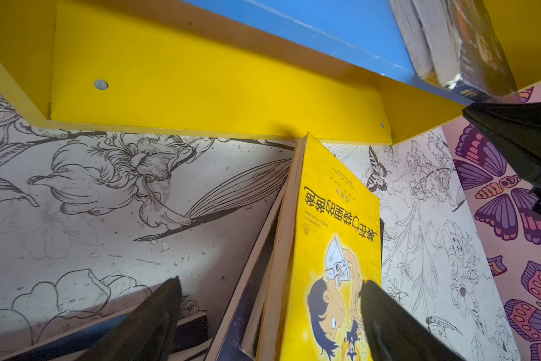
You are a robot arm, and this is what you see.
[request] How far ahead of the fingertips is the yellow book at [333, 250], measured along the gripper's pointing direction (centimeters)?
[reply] 7.8 centimeters.
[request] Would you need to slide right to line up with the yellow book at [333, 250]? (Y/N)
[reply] Y.
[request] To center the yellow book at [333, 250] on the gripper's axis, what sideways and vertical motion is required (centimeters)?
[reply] 6.0 centimeters right, 5.4 centimeters down.
